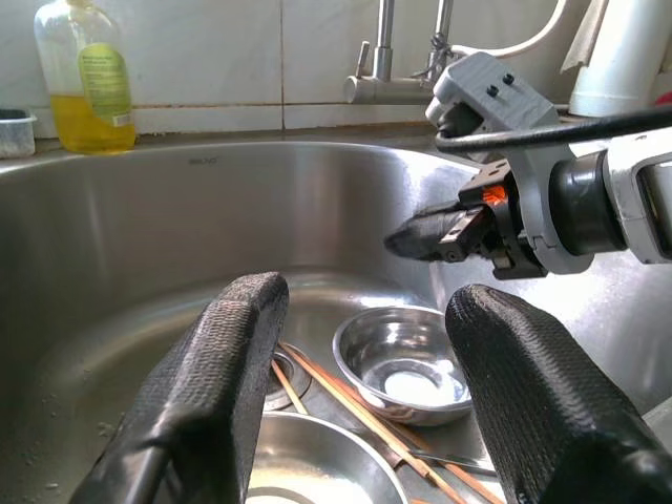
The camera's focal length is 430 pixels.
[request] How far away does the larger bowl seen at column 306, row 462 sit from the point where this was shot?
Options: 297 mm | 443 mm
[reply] 297 mm
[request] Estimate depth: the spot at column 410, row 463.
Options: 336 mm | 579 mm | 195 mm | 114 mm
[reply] 336 mm
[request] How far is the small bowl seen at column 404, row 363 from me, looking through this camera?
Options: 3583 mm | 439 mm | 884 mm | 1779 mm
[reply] 439 mm
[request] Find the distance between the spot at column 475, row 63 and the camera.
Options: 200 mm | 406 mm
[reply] 200 mm
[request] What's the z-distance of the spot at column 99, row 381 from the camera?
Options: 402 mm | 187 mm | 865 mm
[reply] 402 mm
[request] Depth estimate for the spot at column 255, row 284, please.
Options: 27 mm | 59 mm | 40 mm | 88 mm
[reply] 88 mm
